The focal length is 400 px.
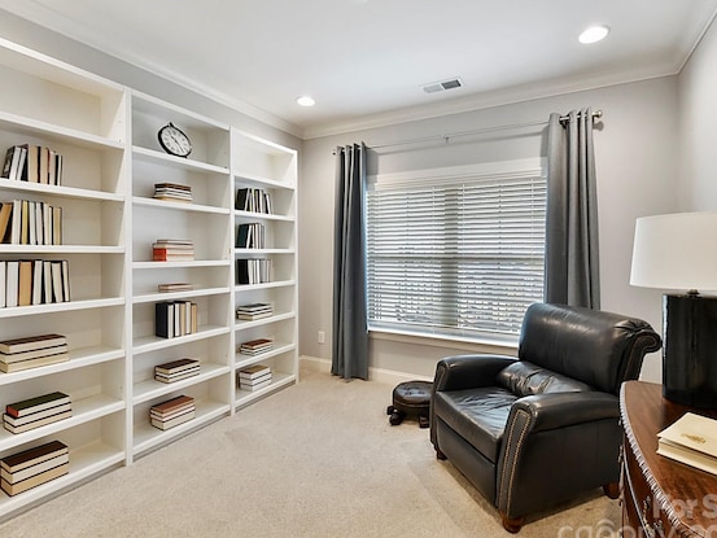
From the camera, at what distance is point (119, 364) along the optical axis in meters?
2.50

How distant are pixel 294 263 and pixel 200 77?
1.75 metres

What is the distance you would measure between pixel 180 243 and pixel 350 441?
1.84 m

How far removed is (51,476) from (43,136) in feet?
6.03

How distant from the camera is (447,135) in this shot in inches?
140

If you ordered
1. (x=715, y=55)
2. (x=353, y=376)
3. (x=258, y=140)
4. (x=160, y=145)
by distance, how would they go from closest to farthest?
(x=715, y=55), (x=160, y=145), (x=258, y=140), (x=353, y=376)

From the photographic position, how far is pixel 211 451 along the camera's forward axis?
2652mm

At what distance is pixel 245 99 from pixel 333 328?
92.6 inches

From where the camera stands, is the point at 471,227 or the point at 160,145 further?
the point at 471,227

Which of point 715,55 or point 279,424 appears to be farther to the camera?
point 279,424

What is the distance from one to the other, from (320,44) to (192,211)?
161 cm

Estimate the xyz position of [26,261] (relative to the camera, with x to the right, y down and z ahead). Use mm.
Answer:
(-1733, -43, 2145)

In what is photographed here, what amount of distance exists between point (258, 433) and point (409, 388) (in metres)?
1.19

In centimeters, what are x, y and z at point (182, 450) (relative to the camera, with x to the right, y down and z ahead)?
(-115, 119, 268)

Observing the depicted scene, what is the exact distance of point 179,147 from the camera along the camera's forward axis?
9.63ft

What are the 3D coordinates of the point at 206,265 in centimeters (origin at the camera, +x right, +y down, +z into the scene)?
(-112, -3, 298)

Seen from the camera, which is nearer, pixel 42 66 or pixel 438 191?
pixel 42 66

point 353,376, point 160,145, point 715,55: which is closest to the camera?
point 715,55

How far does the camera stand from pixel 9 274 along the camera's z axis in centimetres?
204

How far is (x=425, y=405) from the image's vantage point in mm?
2985

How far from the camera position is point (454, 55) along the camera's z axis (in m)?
2.70

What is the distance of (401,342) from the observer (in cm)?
392

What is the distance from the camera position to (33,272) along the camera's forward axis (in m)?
2.13
